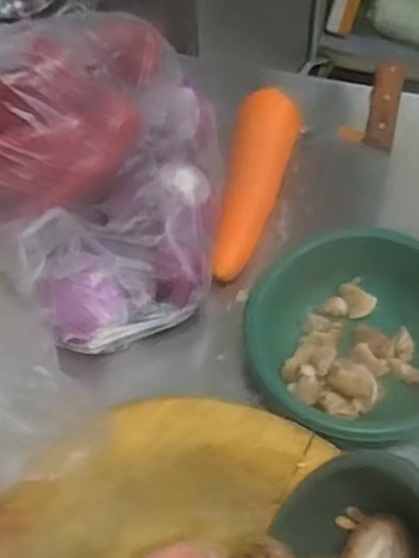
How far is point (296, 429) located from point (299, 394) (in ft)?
0.188

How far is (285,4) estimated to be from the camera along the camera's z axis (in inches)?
85.21

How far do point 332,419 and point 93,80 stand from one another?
0.348m

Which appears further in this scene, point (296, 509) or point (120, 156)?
point (120, 156)

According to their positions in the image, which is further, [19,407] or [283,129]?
[283,129]

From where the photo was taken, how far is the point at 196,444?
553 mm

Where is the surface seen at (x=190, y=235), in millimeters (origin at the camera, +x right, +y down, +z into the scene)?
(-16, -38, 663)

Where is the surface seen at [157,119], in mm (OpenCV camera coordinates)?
(-48, -150, 720)

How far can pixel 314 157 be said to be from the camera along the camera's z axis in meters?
0.792

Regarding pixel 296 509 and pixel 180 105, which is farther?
pixel 180 105

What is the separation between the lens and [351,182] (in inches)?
30.47

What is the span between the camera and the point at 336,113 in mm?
821

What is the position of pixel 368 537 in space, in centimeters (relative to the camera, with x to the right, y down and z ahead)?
(10.3, 16.7, 44.8)

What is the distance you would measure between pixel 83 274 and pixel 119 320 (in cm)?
4.9

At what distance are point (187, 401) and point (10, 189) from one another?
23.5 cm

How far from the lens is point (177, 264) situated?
0.619 metres

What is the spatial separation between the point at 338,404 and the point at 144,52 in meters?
0.355

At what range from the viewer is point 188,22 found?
1084mm

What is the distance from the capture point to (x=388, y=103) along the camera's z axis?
0.803m

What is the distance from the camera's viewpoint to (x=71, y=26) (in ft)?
2.153

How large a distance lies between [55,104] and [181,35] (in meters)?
0.517

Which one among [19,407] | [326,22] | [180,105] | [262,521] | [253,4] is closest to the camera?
[19,407]

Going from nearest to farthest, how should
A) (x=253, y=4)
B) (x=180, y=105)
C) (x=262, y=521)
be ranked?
(x=262, y=521), (x=180, y=105), (x=253, y=4)
